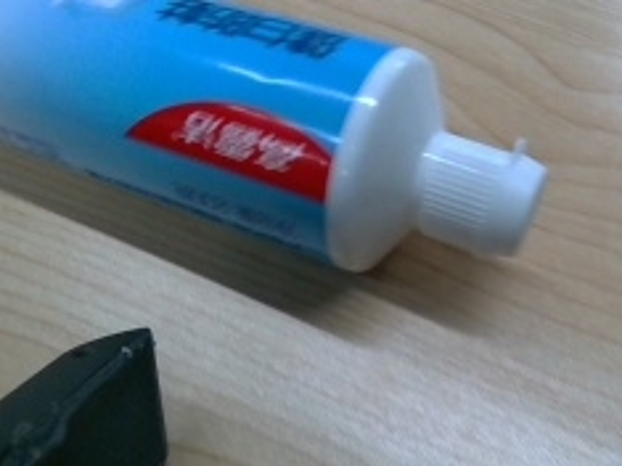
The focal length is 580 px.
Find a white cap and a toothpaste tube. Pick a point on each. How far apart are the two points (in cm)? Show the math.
White cap: at (480, 178), depth ≈ 8.9 cm
Toothpaste tube: at (258, 115), depth ≈ 8.6 cm
Offset across the image ≈ 3.5 cm
Depth offset = 8.9 - 8.6 = 0.3 cm
Distance = √(offset across the image² + depth offset²) = √(3.5² + 0.3²) = 3.5 cm
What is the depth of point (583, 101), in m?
0.133
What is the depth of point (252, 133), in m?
0.087
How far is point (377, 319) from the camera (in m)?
0.108
